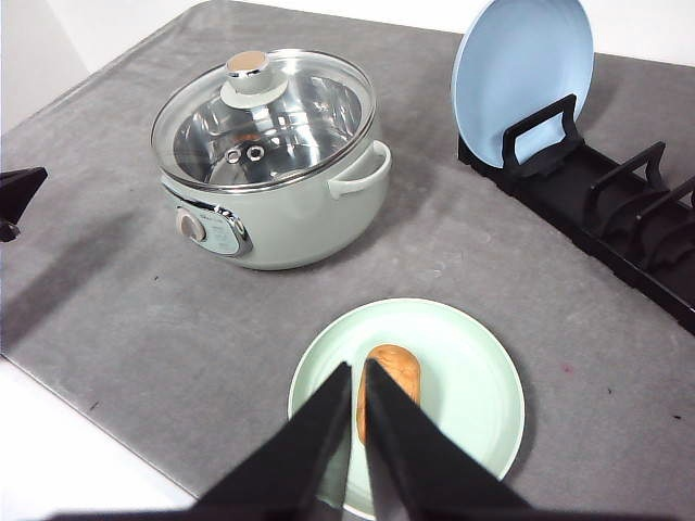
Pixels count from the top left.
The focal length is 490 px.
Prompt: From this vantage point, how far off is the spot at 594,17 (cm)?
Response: 72.7 cm

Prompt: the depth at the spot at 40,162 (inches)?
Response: 29.9 in

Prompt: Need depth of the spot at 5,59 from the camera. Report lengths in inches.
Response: 53.7 in

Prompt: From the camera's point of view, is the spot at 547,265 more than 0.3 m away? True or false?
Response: true

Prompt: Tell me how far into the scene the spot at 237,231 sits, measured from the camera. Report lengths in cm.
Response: 48.1 cm

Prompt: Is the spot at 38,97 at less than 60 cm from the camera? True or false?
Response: false

